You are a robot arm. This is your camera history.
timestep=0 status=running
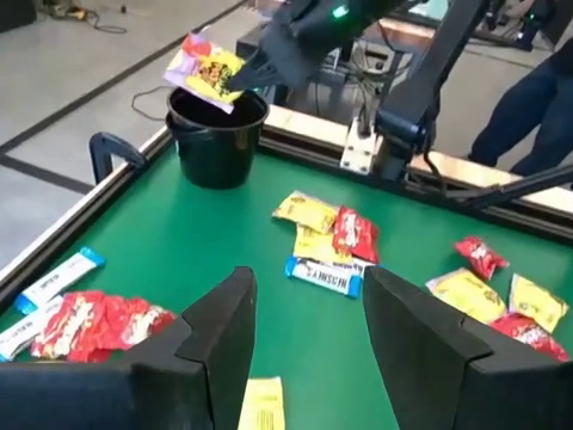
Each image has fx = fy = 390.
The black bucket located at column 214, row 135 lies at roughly 507 mm from the camera.
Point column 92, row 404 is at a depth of 35 mm.
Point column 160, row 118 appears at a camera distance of 2366 mm.
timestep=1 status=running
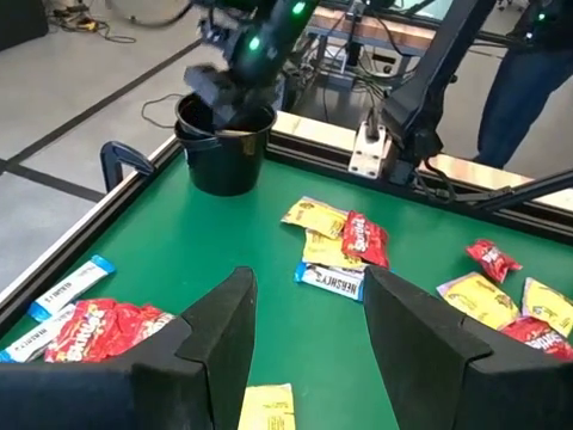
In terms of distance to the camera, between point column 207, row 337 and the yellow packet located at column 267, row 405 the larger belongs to the yellow packet located at column 267, row 405.
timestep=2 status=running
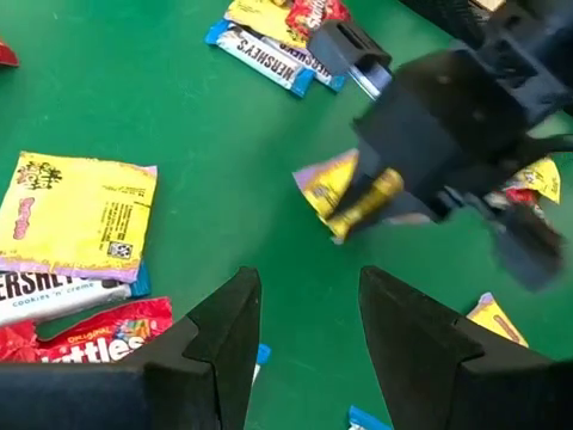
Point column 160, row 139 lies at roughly 268 mm from the camera.
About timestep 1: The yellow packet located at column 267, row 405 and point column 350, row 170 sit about 410 mm from each other.
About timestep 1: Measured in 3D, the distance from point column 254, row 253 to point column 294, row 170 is 208 mm.
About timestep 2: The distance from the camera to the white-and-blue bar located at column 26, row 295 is 191 mm.
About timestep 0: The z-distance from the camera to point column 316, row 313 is 454 mm.
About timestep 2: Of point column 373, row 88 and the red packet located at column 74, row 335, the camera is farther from point column 373, row 88.
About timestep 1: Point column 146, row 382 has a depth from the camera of 37 mm.
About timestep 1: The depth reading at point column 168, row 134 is 2322 mm.
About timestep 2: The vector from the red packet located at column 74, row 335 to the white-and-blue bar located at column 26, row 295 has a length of 32 mm.
